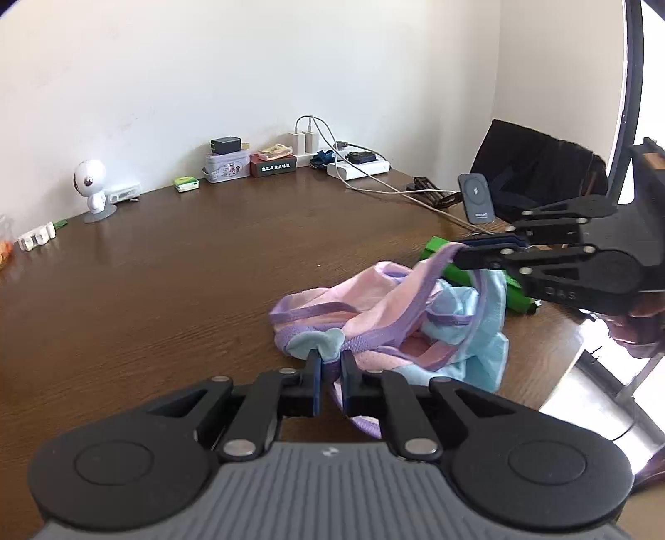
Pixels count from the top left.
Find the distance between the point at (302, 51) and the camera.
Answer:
Close to 65 centimeters.
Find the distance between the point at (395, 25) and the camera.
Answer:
Close to 71 centimeters.
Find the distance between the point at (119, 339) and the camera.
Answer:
Close to 27 centimeters.
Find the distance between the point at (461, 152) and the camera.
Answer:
Close to 116 centimeters.
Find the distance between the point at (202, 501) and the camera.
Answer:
Close to 4 centimeters.
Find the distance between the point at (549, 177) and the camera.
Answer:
Close to 71 centimeters.
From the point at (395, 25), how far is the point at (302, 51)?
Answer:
About 34 centimeters apart.
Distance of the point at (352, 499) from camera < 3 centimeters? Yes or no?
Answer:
no
